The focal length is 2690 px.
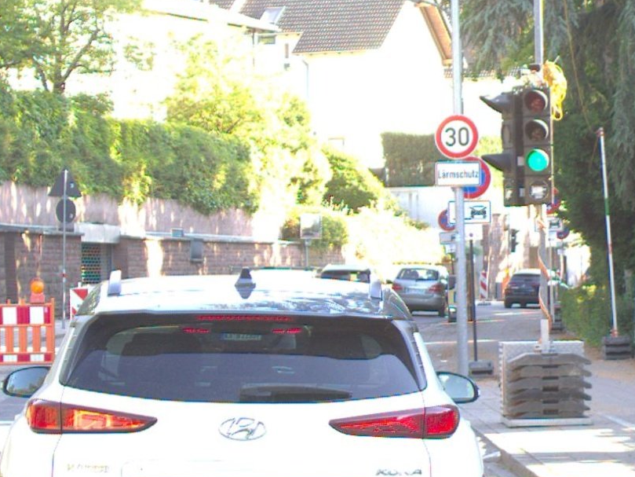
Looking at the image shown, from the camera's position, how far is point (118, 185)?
78793 mm

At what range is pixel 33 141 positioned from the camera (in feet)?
227

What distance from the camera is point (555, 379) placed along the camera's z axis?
83.8 ft

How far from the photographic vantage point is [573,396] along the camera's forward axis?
25.5m

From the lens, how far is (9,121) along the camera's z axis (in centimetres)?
6777

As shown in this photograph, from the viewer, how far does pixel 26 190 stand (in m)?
68.5

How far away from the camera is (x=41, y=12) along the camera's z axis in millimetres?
73882

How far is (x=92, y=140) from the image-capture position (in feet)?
251

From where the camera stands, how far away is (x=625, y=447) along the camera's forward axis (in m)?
22.6
